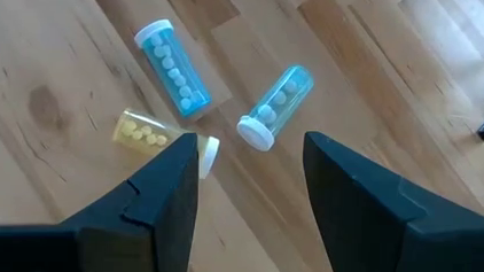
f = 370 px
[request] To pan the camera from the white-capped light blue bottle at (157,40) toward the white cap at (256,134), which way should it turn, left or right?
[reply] right
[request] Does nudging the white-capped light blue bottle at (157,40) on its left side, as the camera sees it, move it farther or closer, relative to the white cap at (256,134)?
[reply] closer
